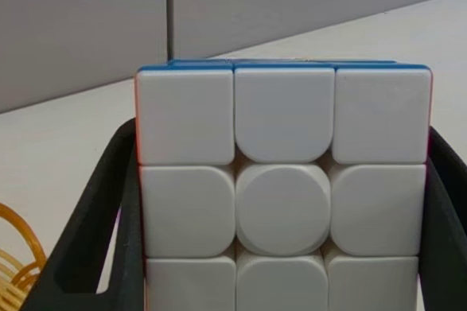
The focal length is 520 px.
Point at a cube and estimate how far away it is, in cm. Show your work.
Location: (371, 302)
Opposite edges: (328, 292), (416, 292)
Span in pixels = 416 - 328 = 88 px
Actual span ≈ 1.9 cm
Depth = focal length * actual span / span in pixels = 520 * 1.9 / 88 = 11.2 cm
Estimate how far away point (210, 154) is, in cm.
10.5
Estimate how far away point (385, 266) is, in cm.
11.0
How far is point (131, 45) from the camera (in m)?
0.262
